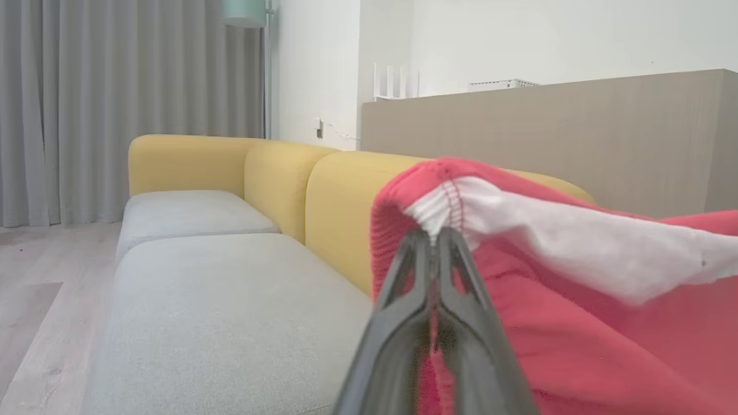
The camera is separated from the spot at pixel (x=648, y=70) by 0.98 meters.
The camera's distance to the spot at pixel (x=173, y=152) comes out to 2.74 meters.
The depth of the spot at pixel (x=167, y=23) is 3.39 meters.
